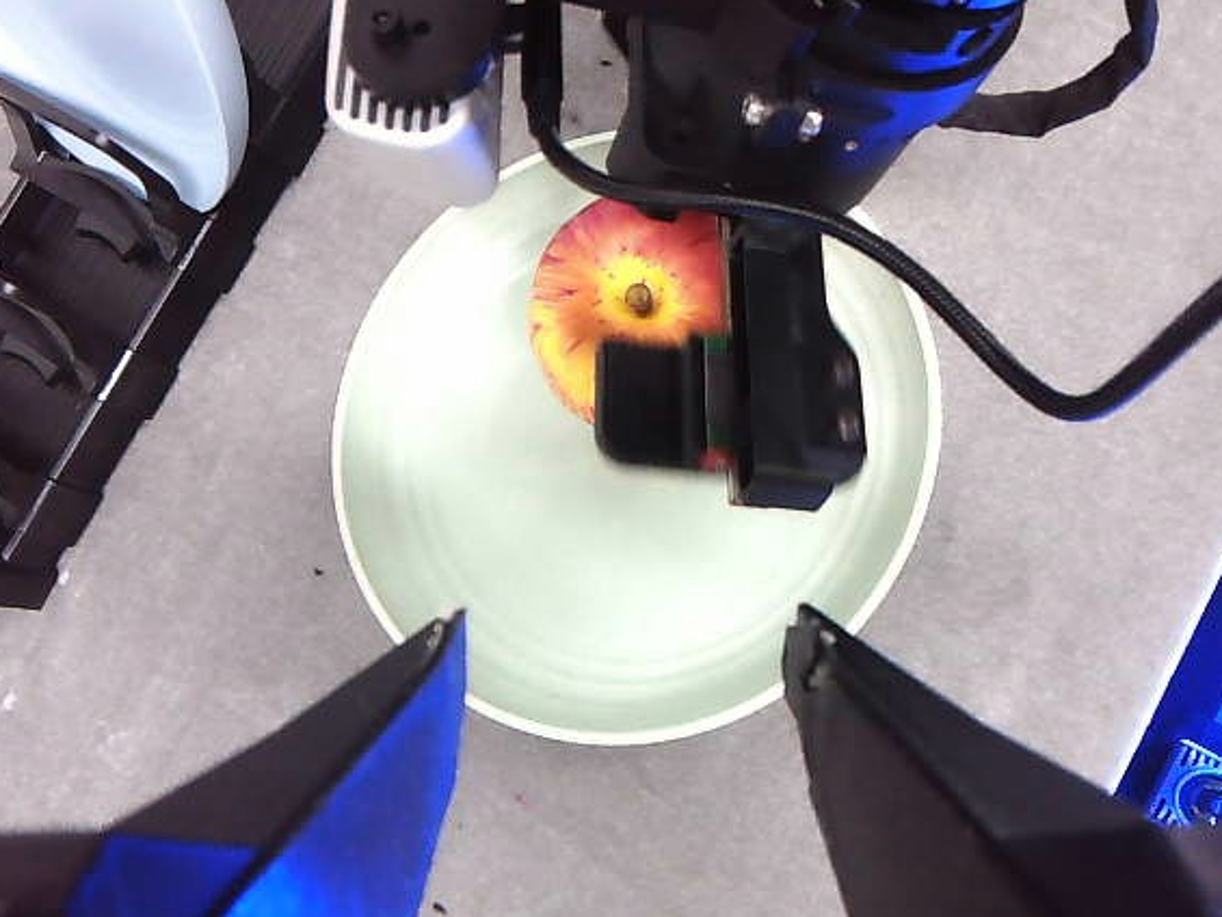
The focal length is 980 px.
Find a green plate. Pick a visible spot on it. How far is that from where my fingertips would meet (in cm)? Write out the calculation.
Where the fingertips would meet: pixel (627, 641), depth ≈ 13.3 cm
Green plate: pixel (628, 597), depth ≈ 32.0 cm
Forward = object depth - fingertip depth = 32.0 - 13.3 = 18.7 cm
Right of the fingertips ≈ 0.0 cm
Down from the fingertips ≈ 2.4 cm
Straight-line distance = √(forward² + right² + down²) = √(18.7² + 0.0² + 2.4²) = 18.9 cm
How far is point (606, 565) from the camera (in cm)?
32.6
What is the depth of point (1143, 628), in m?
0.279
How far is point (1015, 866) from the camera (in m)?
0.073
